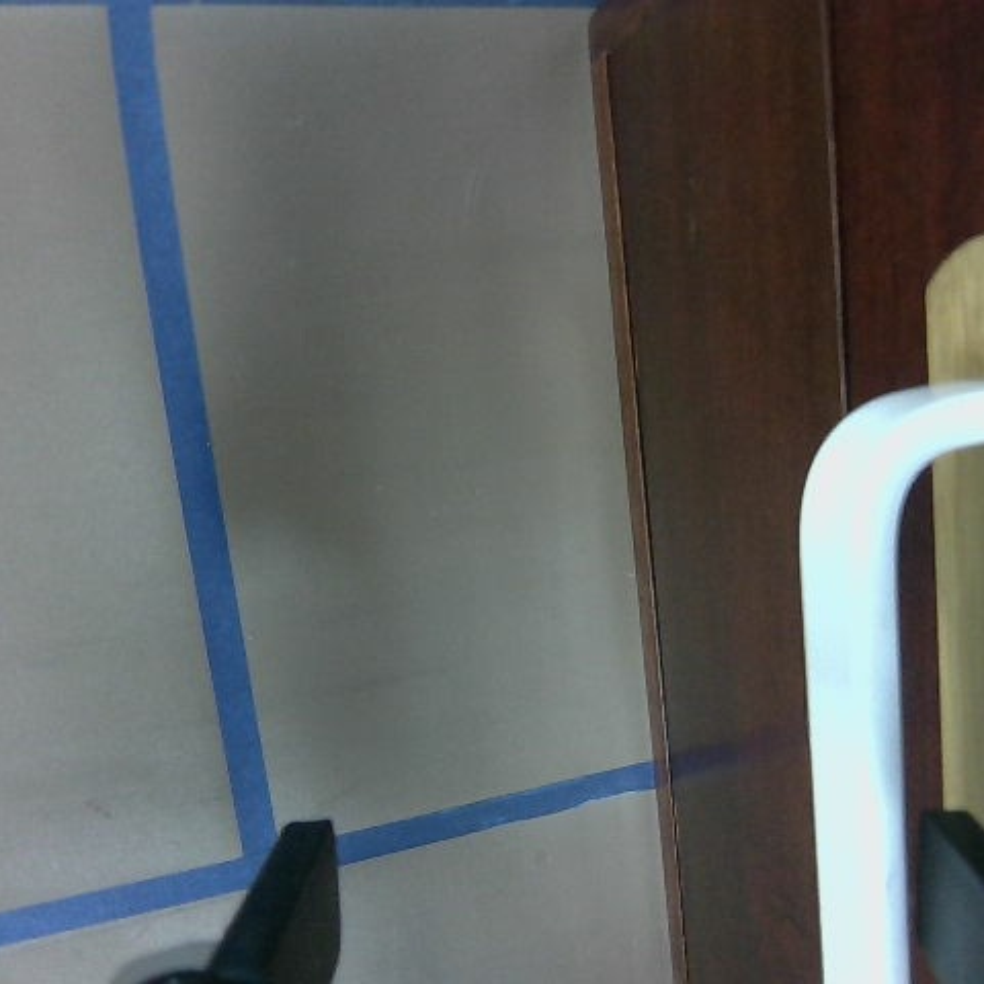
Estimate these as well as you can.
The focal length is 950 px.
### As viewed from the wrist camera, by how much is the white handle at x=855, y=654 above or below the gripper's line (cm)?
up: 3.9

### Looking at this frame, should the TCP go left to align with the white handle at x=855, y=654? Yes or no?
no

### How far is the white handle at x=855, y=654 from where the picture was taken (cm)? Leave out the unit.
13.0

